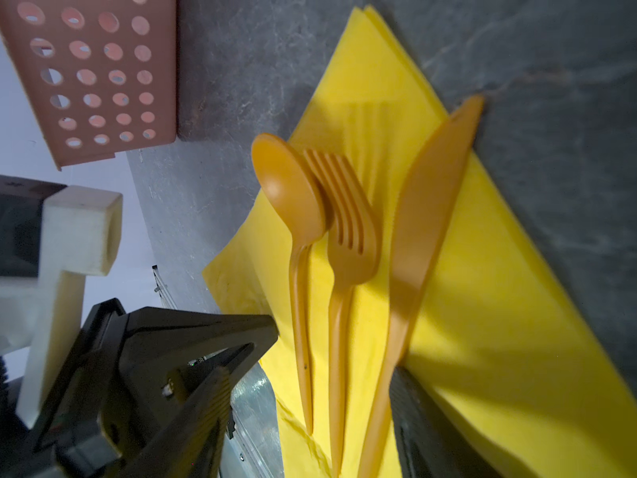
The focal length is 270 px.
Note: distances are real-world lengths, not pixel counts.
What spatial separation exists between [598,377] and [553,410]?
0.53 inches

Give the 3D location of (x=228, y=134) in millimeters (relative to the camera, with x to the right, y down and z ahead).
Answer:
(-53, -58, 154)

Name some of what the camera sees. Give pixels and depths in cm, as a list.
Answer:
- fork (351,231): 9.6 cm
- knife (429,198): 7.2 cm

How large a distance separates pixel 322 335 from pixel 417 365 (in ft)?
0.170

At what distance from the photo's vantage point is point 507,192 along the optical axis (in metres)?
0.061

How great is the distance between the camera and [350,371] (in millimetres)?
123

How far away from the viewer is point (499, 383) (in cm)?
7.4

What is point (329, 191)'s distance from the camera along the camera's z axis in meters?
0.094

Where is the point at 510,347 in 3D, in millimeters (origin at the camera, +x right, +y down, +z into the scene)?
(48, 25, 70)

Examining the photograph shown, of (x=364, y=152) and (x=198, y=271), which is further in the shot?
(x=198, y=271)

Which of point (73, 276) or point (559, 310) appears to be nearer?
point (559, 310)

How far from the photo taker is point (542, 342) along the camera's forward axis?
0.211 feet

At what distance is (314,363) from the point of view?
0.483 ft

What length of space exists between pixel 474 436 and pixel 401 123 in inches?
3.51

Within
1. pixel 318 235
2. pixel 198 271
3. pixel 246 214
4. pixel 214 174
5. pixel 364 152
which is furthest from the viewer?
pixel 198 271

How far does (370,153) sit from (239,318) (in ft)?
0.416

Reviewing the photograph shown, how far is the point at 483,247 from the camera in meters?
0.067

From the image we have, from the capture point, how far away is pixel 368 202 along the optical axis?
0.088 metres
